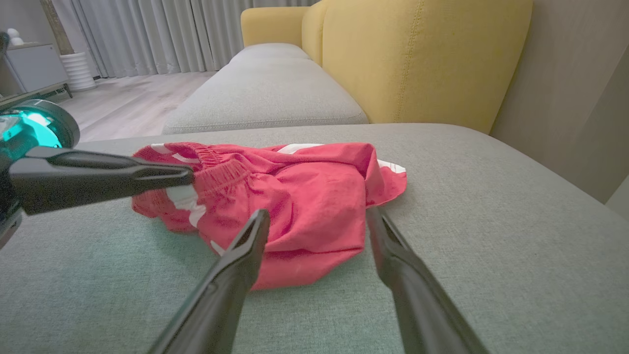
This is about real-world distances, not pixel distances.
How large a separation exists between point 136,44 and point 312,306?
4136mm

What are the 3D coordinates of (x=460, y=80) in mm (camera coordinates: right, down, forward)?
(332, -266, 544)

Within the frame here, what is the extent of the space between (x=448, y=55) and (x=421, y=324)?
62.3 cm

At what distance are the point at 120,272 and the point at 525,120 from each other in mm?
787

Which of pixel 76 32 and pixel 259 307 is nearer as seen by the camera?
pixel 259 307

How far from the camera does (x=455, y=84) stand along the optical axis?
0.550 meters

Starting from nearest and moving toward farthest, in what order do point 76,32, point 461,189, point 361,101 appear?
point 461,189 < point 361,101 < point 76,32

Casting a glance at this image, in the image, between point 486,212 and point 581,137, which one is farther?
point 581,137

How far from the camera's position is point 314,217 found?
173 millimetres

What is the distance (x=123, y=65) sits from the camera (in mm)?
3079

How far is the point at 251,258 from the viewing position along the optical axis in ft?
0.275

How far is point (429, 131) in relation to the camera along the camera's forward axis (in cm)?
43.3

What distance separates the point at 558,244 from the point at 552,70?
49.7cm

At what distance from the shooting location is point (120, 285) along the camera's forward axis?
0.181 metres

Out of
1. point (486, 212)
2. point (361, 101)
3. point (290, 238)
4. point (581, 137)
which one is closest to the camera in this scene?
point (290, 238)

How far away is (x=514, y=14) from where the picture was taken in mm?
481

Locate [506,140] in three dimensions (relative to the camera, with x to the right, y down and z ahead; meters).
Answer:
(0.492, -0.144, 0.610)

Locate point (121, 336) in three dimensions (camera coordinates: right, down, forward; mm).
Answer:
(-129, 93, 156)

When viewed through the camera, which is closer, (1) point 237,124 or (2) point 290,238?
(2) point 290,238

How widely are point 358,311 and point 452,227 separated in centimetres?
12.6

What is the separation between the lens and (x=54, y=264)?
19.3cm

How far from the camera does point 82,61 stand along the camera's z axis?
95.93 inches

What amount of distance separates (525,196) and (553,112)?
0.392m
